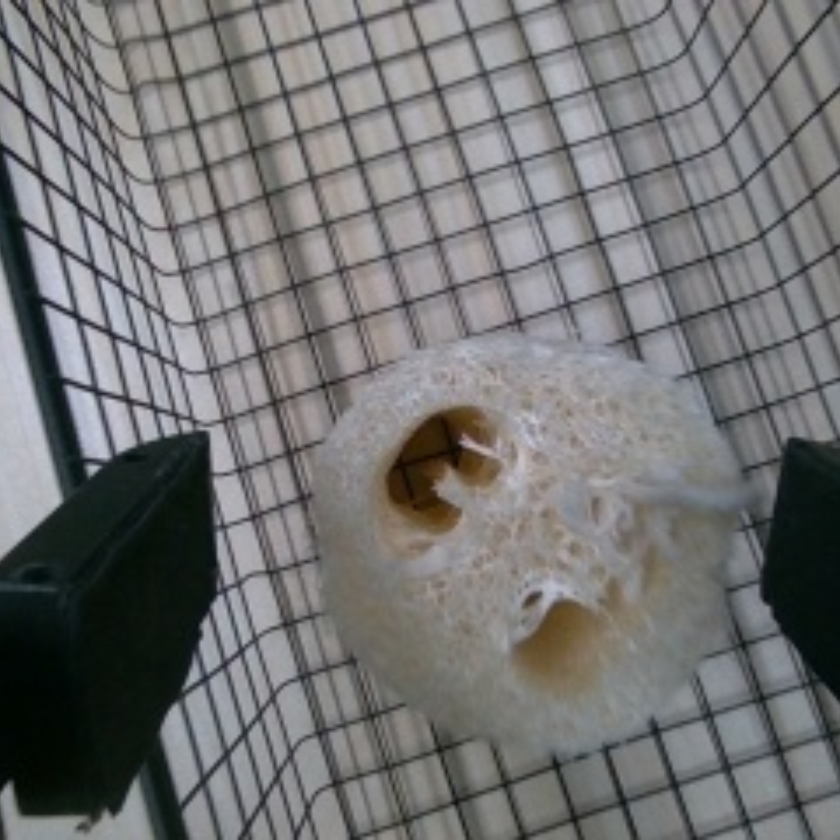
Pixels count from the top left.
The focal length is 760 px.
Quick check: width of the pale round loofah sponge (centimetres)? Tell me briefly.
Roughly 5.8 cm.
